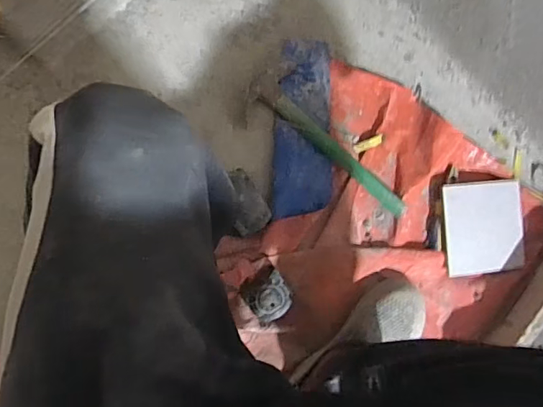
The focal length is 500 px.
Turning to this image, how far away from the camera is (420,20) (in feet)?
2.73

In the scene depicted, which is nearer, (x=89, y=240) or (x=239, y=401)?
(x=89, y=240)

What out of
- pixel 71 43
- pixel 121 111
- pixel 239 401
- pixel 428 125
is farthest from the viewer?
pixel 428 125

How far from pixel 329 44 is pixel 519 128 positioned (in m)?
0.36

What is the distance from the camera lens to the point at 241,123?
801 mm

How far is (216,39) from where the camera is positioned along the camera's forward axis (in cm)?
81.5

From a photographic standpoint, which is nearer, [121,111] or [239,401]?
[121,111]

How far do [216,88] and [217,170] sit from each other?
1.433 ft

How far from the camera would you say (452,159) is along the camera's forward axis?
2.774ft

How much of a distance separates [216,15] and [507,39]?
0.45 m

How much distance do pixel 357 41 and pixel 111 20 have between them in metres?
0.40

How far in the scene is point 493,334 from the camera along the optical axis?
0.80m

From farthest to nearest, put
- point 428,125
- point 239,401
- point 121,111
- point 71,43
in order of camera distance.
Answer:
point 428,125 > point 71,43 > point 239,401 > point 121,111

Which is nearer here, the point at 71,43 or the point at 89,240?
the point at 89,240

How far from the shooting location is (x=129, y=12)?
0.79 meters

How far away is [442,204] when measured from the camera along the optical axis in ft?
2.69

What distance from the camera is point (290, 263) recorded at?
802mm

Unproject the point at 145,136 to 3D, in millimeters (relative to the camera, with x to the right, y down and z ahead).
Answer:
(-80, -43, 318)

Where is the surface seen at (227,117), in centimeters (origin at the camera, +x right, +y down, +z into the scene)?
(-7.0, -13.9, 80.2)

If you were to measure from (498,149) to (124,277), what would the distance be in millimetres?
757

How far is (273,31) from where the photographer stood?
0.82 meters

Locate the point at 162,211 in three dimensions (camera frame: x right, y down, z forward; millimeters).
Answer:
(-70, 5, 326)

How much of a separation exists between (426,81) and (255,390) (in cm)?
61.6
